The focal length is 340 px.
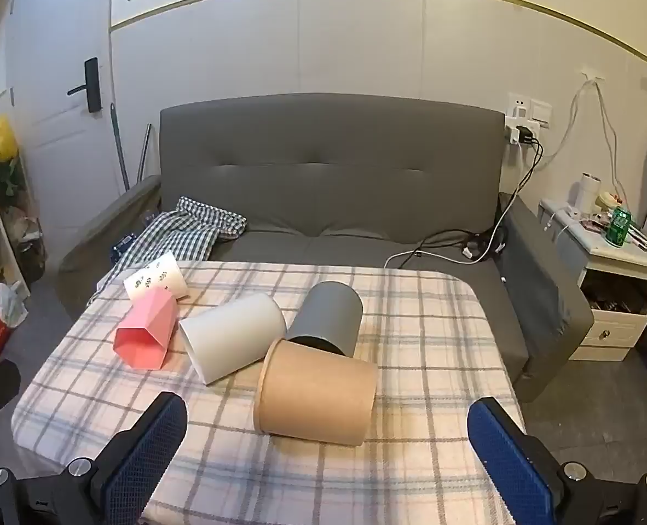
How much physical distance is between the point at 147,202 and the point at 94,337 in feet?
2.81

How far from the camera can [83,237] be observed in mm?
826

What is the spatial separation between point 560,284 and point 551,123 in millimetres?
668

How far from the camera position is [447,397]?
0.31 meters

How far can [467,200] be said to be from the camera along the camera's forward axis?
97.1 centimetres

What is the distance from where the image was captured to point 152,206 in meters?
1.13

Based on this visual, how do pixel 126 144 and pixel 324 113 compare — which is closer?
pixel 324 113

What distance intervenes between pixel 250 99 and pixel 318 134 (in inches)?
10.20

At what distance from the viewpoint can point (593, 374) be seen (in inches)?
34.95

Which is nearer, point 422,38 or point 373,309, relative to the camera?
point 373,309

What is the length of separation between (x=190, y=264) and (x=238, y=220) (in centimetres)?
56.4

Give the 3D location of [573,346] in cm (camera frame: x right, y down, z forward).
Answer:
(53.8, 16.5, 56.3)

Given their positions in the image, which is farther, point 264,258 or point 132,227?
point 132,227

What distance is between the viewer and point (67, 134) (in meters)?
1.21

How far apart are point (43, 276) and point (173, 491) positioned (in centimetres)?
204.3

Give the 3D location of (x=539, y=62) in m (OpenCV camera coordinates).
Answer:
(0.705, -0.695, 0.808)

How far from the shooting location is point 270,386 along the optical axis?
0.781ft

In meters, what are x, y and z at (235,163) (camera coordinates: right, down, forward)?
(-0.288, -0.332, 1.058)

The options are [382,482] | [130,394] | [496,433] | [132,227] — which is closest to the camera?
[496,433]

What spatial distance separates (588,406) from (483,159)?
0.88 metres

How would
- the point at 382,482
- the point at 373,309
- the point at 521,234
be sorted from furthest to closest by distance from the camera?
1. the point at 521,234
2. the point at 373,309
3. the point at 382,482

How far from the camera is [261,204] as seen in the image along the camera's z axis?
3.574 ft

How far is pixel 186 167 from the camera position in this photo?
3.578 feet
